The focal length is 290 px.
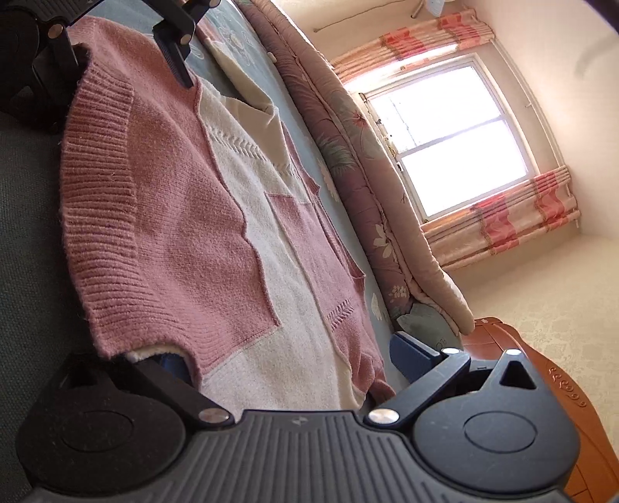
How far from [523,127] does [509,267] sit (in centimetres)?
140.5

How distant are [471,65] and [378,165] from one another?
248.4cm

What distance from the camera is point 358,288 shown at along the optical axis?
21.75 inches

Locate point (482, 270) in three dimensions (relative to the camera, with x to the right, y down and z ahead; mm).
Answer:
(1663, 32, 2257)

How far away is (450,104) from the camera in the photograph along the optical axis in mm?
2195

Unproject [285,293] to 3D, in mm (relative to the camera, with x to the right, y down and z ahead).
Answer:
(-13, 24, 265)

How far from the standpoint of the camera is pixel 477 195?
89.23 inches

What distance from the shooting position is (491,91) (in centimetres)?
201.2

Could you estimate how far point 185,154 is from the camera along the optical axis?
0.163m

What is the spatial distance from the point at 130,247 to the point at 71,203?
0.030 m

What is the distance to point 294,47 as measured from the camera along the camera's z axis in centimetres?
94.7

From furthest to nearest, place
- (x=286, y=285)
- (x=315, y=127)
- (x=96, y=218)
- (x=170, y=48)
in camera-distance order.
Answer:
1. (x=315, y=127)
2. (x=286, y=285)
3. (x=170, y=48)
4. (x=96, y=218)

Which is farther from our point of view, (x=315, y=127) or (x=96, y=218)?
(x=315, y=127)

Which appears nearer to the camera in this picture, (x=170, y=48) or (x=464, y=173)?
(x=170, y=48)

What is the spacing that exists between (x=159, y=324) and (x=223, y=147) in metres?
0.217

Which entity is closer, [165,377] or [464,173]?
[165,377]

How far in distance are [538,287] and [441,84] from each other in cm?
206.4

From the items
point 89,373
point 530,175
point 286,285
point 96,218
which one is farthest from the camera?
point 530,175

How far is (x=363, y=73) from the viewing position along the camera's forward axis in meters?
2.110

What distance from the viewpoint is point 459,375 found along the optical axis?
0.073 m

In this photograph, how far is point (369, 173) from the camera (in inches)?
37.39

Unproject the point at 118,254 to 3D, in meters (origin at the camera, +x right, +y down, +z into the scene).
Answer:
(-0.067, -0.005, 0.091)
